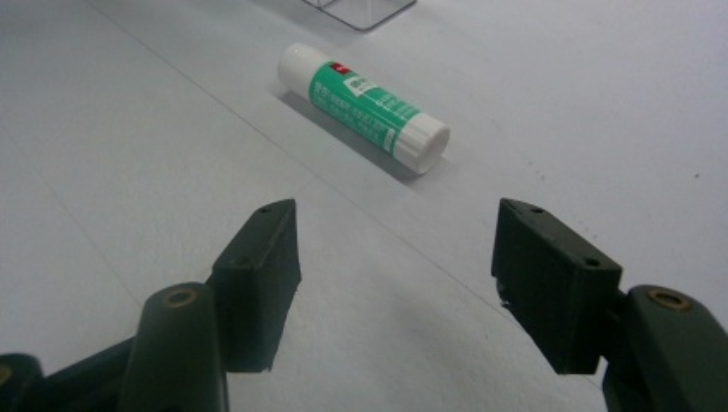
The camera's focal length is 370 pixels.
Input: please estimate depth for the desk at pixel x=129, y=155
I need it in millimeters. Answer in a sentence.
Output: The camera is separated from the desk at pixel x=129, y=155 by 192 millimeters.
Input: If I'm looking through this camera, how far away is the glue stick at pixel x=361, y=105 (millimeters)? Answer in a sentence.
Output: Looking through the camera, the glue stick at pixel x=361, y=105 is about 175 millimeters away.
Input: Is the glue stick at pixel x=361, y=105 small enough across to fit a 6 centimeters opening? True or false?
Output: True
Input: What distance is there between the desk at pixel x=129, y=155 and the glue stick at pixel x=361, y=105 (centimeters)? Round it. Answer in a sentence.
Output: As the crow flies, the desk at pixel x=129, y=155 to the glue stick at pixel x=361, y=105 is 12 centimeters.
